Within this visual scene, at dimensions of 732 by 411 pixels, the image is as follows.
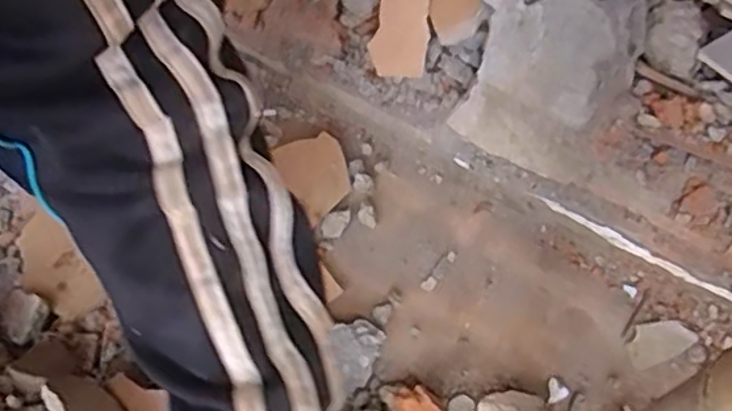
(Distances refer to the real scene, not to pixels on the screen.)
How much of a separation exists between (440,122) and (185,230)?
2.317 feet

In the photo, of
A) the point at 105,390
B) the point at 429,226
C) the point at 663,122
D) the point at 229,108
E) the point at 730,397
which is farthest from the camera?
the point at 429,226

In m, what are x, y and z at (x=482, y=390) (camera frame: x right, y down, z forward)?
(0.133, 0.210, 0.848)

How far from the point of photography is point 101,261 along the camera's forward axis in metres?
0.308

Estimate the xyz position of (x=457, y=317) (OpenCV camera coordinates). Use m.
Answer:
(0.111, 0.134, 0.898)

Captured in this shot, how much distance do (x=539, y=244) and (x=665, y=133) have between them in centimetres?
20.3

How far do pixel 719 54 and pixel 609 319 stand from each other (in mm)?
340

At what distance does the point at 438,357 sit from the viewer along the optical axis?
34.29 inches

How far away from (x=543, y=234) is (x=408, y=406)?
29.8 centimetres

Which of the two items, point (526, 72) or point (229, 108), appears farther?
point (526, 72)

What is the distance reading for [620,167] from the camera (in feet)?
2.874

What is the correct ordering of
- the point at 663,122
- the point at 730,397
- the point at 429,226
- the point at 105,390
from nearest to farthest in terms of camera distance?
the point at 730,397 < the point at 105,390 < the point at 663,122 < the point at 429,226

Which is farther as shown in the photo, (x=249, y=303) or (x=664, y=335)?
(x=664, y=335)

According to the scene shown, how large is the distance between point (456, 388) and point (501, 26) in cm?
40.5

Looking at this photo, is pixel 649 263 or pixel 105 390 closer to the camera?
pixel 105 390

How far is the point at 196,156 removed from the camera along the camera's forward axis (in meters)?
0.291

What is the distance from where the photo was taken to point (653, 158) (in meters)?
0.874

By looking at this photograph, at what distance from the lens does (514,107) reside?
34.16 inches

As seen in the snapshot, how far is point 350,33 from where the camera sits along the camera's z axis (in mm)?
997

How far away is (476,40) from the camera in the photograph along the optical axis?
908mm

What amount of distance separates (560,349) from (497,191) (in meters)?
0.215

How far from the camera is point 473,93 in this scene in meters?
0.897

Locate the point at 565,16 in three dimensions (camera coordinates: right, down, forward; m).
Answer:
(0.198, -0.187, 0.730)
